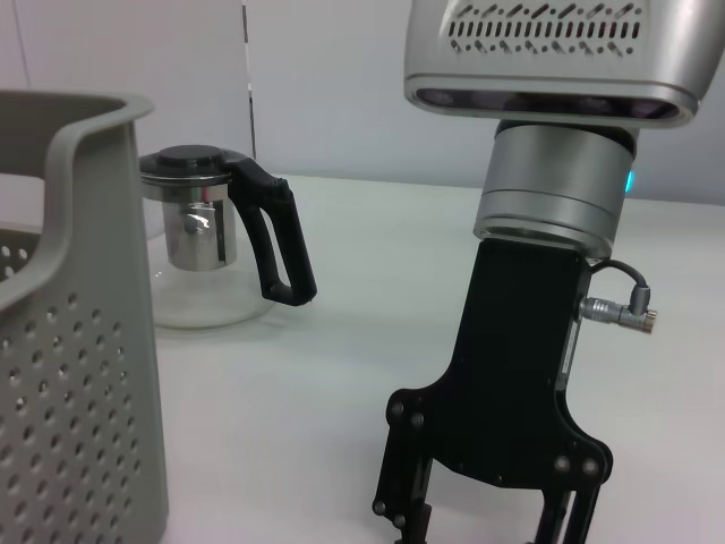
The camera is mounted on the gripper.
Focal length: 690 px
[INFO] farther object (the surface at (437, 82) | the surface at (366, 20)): surface at (366, 20)
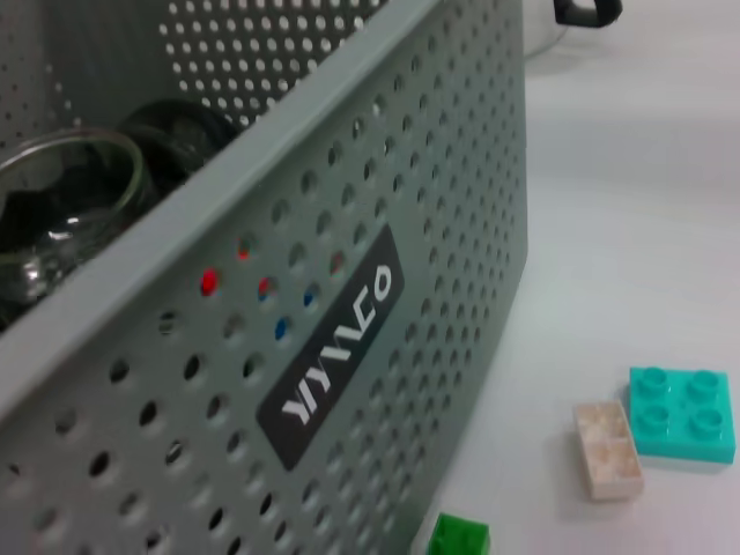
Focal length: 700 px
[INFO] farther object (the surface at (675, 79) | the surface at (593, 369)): surface at (675, 79)
